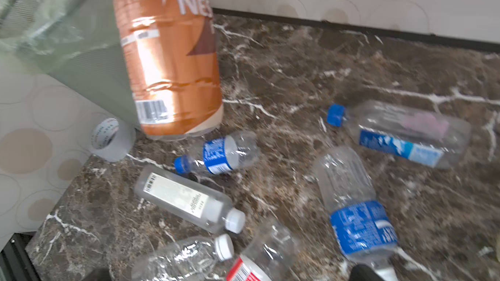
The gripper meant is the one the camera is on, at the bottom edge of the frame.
Distance the end effector must still advance to come level with the brown-orange plastic bottle seen at [168, 36] in cm? Roughly is fine. Just the number.

8

Distance the end effector must still advance to come level with the bin seen at [78, 47] in cm? Roughly is fine. Just the number.

28

left/right distance from the fingertips to the brown-orange plastic bottle seen at [168, 36]
(in cm) Roughly is fine.

3 left

is the gripper right of the bin seen at [78, 47]
Write 1 for yes and 0 for no.

1

Which way, up or down in the wrist camera picture, should the jaws move so they point straight at the brown-orange plastic bottle seen at [168, 36]?

up

